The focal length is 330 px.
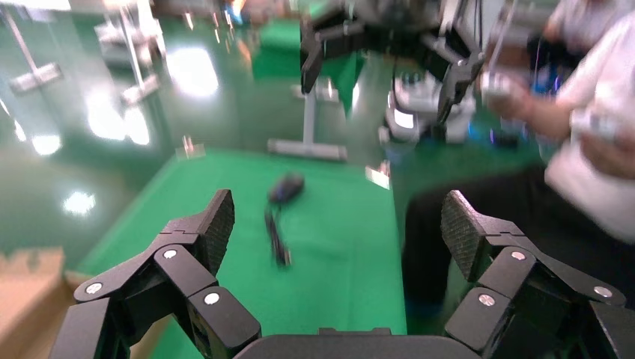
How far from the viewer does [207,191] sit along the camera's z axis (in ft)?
2.538

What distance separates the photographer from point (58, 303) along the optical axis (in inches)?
20.48

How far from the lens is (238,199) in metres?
0.760
